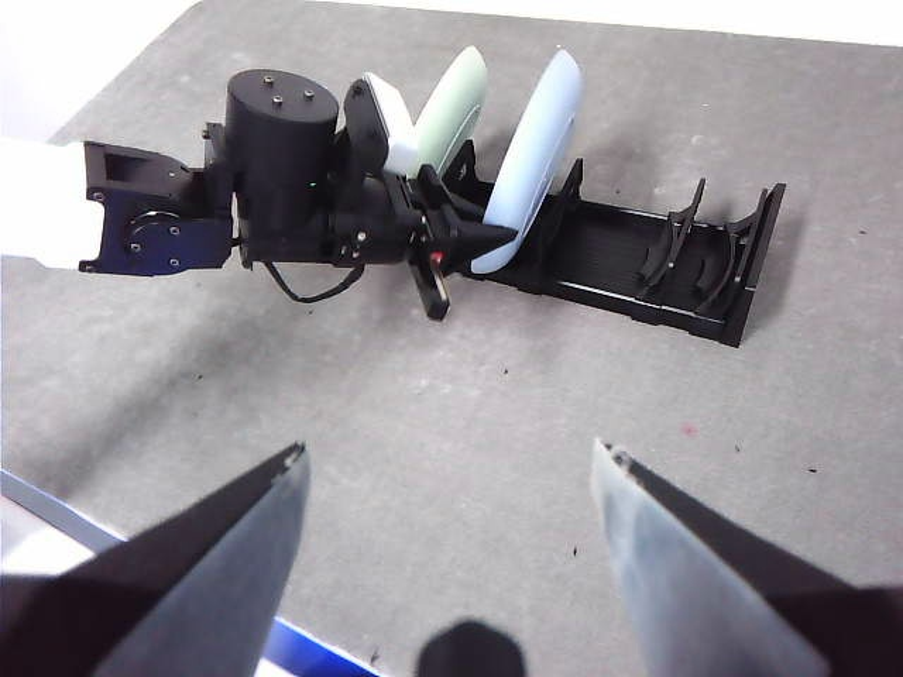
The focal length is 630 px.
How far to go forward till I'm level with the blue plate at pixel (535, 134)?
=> Roughly 0.380 m
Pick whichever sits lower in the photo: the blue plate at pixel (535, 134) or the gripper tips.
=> The gripper tips
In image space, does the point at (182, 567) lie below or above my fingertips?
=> Below
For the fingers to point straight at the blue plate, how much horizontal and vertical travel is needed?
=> 0.053 m to the right; 0.042 m up
